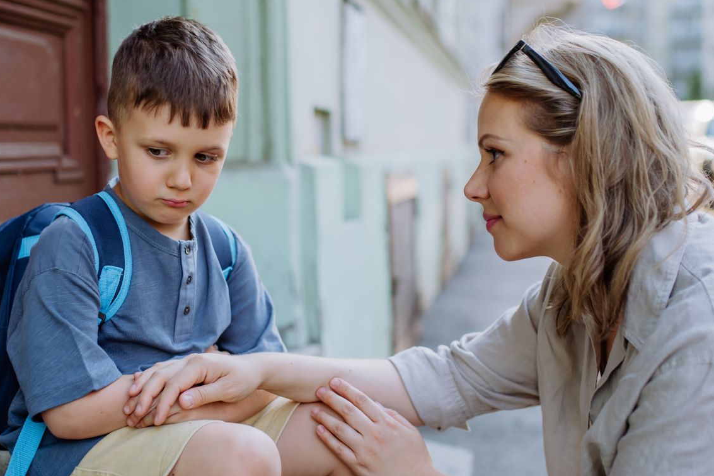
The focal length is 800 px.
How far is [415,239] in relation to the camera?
18.4ft

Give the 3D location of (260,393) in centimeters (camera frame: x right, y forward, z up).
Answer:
(-21, 175, -34)

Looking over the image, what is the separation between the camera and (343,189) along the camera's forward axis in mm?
3481

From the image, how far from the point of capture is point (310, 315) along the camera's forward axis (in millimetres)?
3088

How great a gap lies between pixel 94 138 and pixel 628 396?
7.34 feet

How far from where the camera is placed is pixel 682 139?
1.50 metres

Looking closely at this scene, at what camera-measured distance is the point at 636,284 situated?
4.65ft

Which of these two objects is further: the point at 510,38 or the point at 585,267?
the point at 510,38

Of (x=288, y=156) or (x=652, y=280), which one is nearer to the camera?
(x=652, y=280)

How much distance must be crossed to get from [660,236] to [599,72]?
12.4 inches

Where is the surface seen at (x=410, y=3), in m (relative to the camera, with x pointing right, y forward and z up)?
(0.35, 5.35, 1.55)

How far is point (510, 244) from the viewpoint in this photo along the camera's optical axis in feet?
5.26

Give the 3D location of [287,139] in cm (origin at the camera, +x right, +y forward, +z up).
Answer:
(-26, 301, 37)

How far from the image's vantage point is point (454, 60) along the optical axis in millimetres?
9515

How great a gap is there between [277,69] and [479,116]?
154 centimetres

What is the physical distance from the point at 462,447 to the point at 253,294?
6.40 feet

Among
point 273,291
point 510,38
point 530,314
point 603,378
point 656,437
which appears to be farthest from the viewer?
point 510,38

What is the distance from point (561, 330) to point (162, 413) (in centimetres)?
84

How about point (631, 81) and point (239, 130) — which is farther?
point (239, 130)

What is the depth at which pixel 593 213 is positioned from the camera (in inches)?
56.7

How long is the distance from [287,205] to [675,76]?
72.6 meters

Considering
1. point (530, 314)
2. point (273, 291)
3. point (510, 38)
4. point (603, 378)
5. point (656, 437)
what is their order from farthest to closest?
1. point (510, 38)
2. point (273, 291)
3. point (530, 314)
4. point (603, 378)
5. point (656, 437)

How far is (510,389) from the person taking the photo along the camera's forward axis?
1909mm
